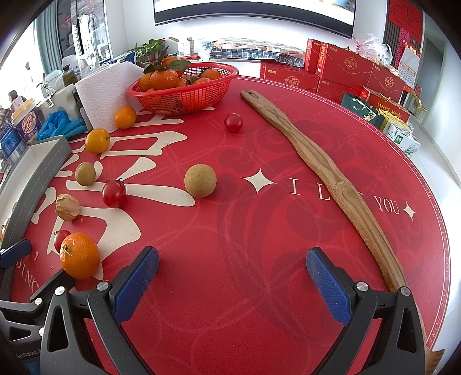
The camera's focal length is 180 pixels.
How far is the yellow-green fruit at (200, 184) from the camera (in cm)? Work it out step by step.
True size ≈ 2.5 cm
Edge pixels: (200, 163), (200, 197)
Apparent size = 197 - 163 = 34 px
Distance from the camera = focal length * true size / apparent size = 180 * 2.5 / 34 = 13.2 cm
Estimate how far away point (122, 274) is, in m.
0.072
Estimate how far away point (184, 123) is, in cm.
20.9
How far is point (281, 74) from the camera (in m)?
0.989
